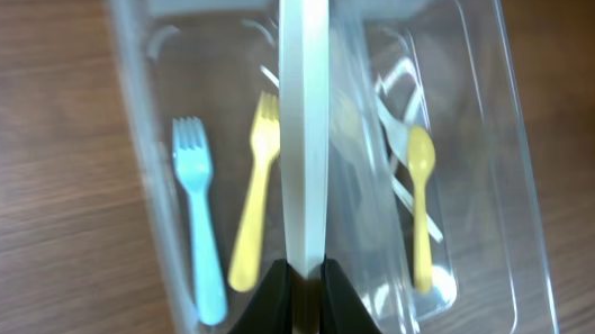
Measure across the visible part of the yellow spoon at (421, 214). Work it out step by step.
True size ≈ 16.0 cm
Edges: (421, 127), (421, 292)
Size in the image = 292 - 127 = 165 px
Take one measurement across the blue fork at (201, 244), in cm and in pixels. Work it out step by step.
True size ≈ 16.1 cm
Edges: (188, 118), (210, 324)
Size in the image = √((210 - 188)² + (324 - 118)²) = 207 px
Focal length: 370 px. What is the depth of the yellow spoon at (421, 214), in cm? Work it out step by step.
Depth = focal length · true size / size in the image = 370 · 16.0 / 165 = 35.9 cm
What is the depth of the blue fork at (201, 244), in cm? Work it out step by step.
Depth = focal length · true size / size in the image = 370 · 16.1 / 207 = 28.8 cm
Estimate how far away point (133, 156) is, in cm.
27.4
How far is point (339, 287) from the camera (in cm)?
7.5
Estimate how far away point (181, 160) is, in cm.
27.6
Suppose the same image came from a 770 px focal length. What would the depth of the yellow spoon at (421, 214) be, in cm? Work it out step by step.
Depth = focal length · true size / size in the image = 770 · 16.0 / 165 = 74.7 cm
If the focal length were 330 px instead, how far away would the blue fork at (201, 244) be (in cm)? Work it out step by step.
Depth = focal length · true size / size in the image = 330 · 16.1 / 207 = 25.7 cm
